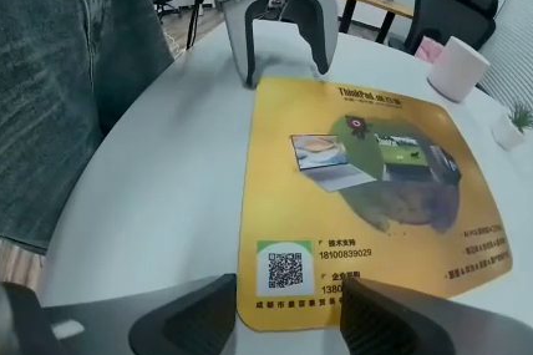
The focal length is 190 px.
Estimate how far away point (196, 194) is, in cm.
13.3
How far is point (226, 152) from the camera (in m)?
0.154
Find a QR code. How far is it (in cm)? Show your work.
Position in the image: (284, 265)
Edge pixels: (285, 253), (285, 287)
Size in pixels = 287 - 253 = 34 px
Actual size: about 2.1 cm
Distance = focal length * actual size / size in pixels = 190 * 2.1 / 34 = 11.7 cm
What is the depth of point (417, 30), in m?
0.741
